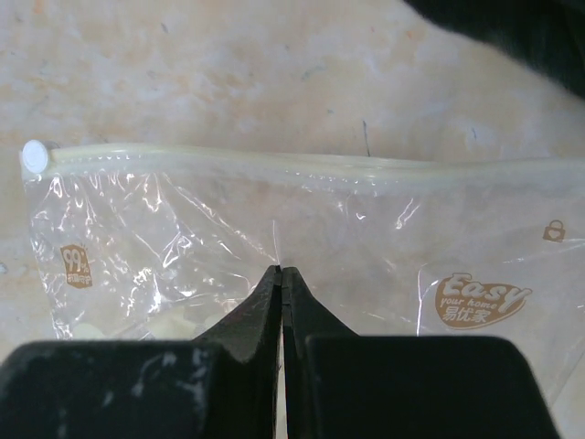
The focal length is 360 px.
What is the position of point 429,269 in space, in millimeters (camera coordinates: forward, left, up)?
(202, -77, -27)

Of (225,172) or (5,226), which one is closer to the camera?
(225,172)

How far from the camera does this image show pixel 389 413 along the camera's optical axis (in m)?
0.030

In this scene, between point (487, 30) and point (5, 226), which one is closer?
point (487, 30)

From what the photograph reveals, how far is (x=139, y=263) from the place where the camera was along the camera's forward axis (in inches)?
7.23

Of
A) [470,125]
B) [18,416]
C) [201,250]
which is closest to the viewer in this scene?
[18,416]

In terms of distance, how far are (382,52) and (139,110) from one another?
0.163m

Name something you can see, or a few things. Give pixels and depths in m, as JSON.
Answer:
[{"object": "whitish zipper strip", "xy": [274, 159], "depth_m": 0.166}]

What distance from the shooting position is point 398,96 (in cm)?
22.3

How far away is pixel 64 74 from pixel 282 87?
0.499 feet

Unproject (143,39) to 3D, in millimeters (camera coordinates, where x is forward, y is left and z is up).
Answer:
(237, 99, 122)

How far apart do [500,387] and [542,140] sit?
237 mm

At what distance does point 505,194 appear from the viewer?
19.7 cm

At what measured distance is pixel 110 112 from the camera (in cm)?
24.2

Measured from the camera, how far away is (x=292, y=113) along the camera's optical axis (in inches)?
9.06

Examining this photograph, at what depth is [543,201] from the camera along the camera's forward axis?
200mm

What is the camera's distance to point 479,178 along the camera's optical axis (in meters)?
0.194

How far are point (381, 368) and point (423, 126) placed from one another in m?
0.217
